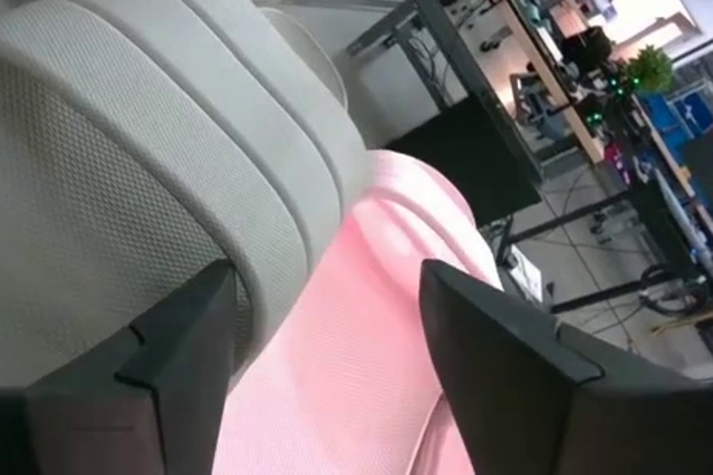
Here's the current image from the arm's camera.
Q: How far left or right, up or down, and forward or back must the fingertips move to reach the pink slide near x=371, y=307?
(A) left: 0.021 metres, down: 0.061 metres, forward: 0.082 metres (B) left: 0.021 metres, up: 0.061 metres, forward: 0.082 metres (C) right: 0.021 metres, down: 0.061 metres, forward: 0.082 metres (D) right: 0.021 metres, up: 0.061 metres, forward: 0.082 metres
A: C
